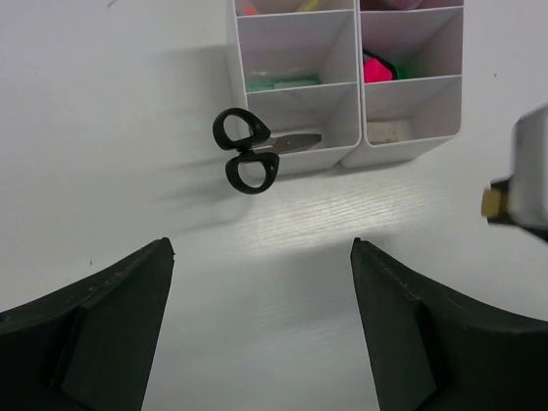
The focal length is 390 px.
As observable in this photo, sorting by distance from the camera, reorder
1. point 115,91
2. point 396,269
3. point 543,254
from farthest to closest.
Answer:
point 543,254, point 115,91, point 396,269

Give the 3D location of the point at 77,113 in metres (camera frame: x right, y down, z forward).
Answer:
(-0.186, -0.087, 0.363)

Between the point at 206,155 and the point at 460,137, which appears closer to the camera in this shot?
the point at 206,155

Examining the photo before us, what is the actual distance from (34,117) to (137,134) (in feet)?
0.309

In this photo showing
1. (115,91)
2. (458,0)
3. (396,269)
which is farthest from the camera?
(115,91)

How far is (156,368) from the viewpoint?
33.3cm

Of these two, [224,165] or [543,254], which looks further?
[543,254]

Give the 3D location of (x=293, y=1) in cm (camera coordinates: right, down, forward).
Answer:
(1.7, -18.0, 33.5)

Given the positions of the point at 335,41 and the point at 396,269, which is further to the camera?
the point at 335,41

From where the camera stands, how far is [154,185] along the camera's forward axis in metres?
0.361

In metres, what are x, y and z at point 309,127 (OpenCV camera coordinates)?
(0.036, -0.080, 0.390)

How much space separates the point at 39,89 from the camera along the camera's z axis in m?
0.362

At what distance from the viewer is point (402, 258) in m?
0.383

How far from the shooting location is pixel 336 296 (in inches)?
14.45

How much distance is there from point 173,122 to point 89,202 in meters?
0.108

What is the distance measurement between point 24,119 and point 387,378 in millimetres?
384

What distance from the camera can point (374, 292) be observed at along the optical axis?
4.61 inches

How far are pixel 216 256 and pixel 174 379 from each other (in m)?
0.111

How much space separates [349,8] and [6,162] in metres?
0.327

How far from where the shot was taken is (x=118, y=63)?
378 mm

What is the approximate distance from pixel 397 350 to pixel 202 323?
27.5cm

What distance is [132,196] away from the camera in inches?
14.04

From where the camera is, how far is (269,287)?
0.359 meters
